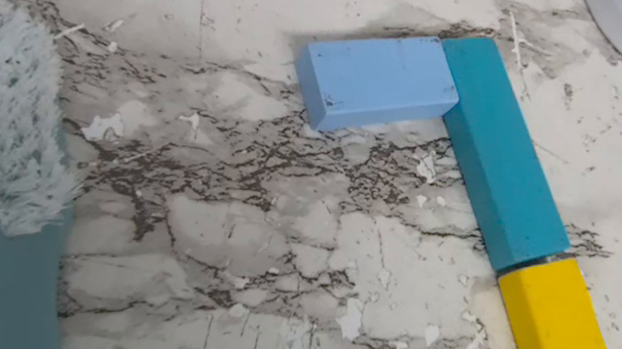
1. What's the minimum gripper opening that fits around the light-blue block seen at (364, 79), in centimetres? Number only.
3.1
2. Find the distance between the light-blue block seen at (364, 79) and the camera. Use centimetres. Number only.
23.3
